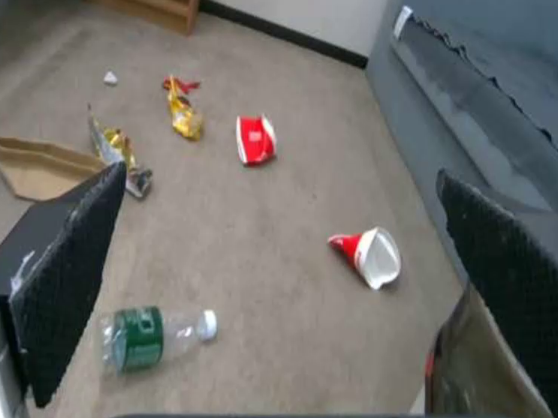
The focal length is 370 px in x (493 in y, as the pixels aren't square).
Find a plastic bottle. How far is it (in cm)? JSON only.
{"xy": [142, 338], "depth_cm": 46.5}
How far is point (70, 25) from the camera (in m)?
1.162
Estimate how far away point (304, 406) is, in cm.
52.5
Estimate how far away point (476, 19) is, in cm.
141.3
